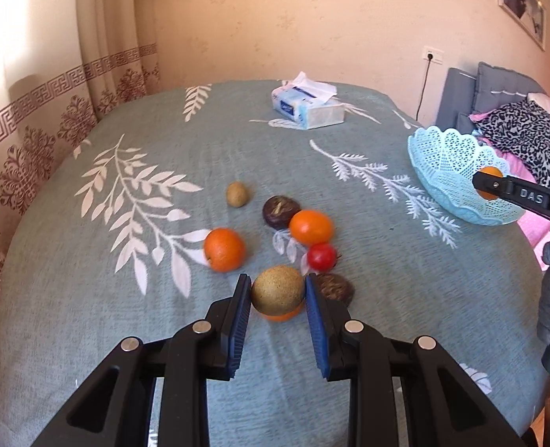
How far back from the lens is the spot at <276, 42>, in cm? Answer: About 91.8 centimetres from the camera.
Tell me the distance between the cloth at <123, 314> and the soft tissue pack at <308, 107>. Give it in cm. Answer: approx 39.5 centimetres
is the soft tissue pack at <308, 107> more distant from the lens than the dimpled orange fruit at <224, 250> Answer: Yes.
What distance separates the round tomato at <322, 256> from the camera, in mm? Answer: About 209 millimetres from the camera.
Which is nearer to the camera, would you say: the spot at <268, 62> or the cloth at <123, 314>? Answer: The cloth at <123, 314>, by the look of it.
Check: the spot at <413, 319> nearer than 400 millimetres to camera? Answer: Yes.
